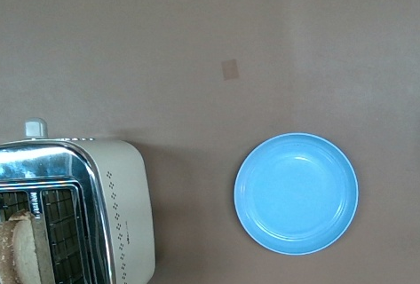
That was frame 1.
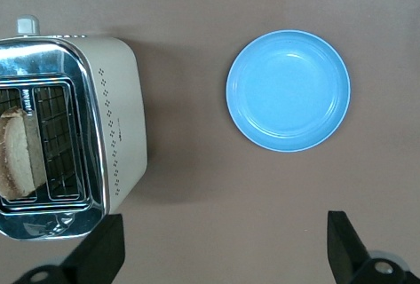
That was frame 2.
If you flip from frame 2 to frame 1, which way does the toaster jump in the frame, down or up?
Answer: down
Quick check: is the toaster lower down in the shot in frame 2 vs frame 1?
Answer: no
